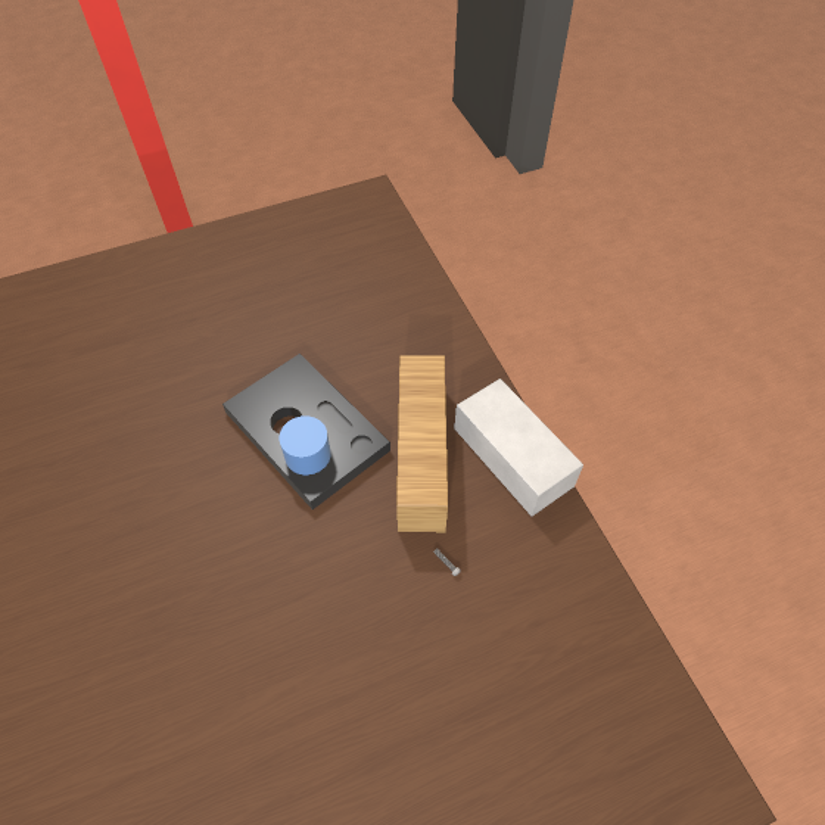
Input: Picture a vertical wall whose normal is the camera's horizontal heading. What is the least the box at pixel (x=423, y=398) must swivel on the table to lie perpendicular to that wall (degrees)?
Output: 0
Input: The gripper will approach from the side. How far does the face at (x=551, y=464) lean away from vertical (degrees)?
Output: 90
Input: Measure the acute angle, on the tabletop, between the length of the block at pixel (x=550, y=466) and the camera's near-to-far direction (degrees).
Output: 36
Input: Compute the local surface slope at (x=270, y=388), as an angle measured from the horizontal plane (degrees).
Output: 0
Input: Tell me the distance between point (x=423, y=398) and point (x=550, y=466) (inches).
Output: 6
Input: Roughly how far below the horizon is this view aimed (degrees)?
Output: 57
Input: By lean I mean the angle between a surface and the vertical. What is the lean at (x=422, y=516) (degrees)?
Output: 0
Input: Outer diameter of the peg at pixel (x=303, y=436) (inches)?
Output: 2
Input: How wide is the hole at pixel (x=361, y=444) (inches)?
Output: 1
